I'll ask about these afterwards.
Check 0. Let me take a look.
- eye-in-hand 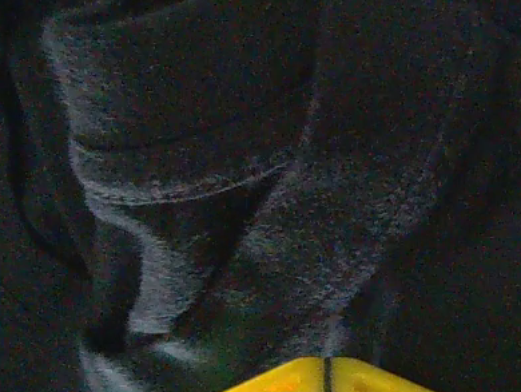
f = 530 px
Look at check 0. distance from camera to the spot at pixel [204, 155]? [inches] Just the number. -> 3.6
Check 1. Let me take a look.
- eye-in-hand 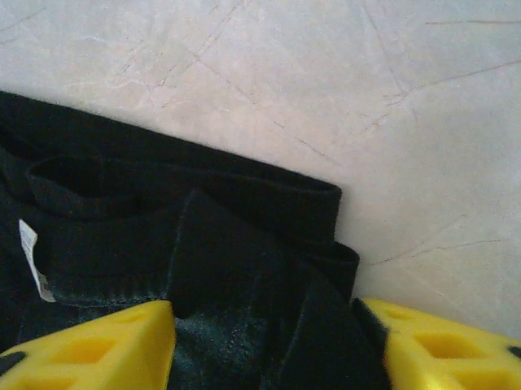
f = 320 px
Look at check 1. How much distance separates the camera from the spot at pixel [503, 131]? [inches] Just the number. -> 2.8
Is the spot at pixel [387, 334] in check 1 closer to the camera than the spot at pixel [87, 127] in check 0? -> Yes.
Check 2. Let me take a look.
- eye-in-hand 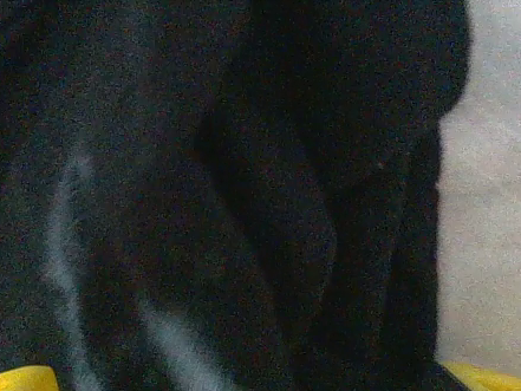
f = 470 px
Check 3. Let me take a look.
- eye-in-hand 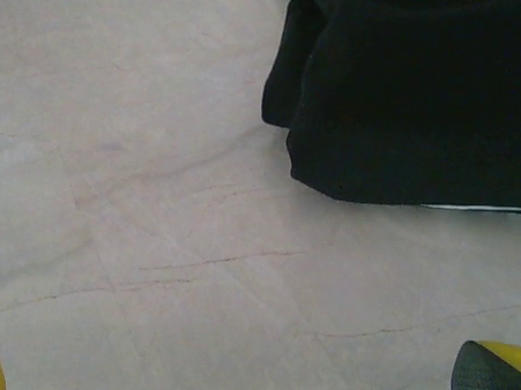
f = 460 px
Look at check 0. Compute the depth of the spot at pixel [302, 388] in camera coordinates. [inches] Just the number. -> 3.1
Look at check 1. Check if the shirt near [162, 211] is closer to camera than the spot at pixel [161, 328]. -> No.
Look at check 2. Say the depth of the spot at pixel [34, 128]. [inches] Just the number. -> 4.2
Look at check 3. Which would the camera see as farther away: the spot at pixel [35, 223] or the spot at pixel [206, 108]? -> spot at pixel [206, 108]
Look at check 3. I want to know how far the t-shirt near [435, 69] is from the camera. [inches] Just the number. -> 6.5
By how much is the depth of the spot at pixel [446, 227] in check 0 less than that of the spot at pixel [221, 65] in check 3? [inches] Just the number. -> 6.1
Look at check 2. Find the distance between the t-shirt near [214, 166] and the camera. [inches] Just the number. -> 3.4
